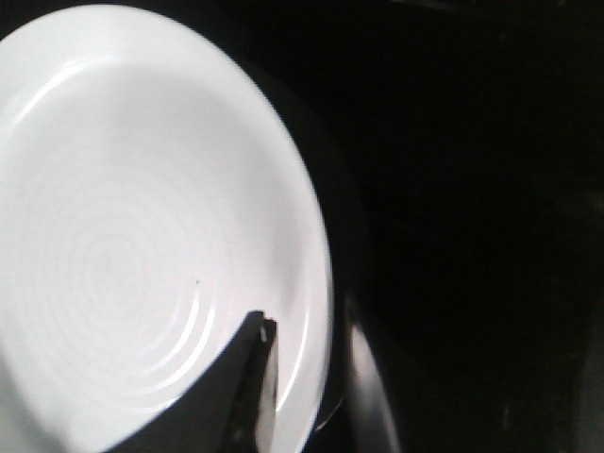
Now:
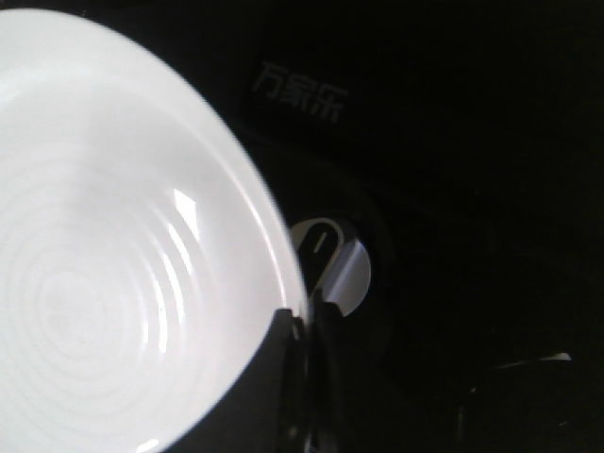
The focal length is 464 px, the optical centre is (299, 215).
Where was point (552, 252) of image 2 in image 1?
out of view
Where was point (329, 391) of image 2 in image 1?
on the gripper
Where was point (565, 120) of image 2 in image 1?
out of view
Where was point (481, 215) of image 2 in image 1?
out of view
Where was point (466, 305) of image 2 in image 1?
out of view
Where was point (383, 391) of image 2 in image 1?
on the gripper
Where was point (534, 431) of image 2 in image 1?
out of view
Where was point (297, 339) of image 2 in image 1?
on the gripper
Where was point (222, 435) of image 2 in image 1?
on the gripper
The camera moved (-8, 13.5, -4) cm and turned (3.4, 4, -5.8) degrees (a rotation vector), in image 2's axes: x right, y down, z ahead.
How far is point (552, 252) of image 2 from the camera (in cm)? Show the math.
Match in image 1: out of view, so can't triangulate
Depth ≈ 17.7 cm
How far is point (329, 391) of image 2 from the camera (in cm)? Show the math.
Match in image 1: it moves with the camera, so can't triangulate
Depth ≈ 7.7 cm
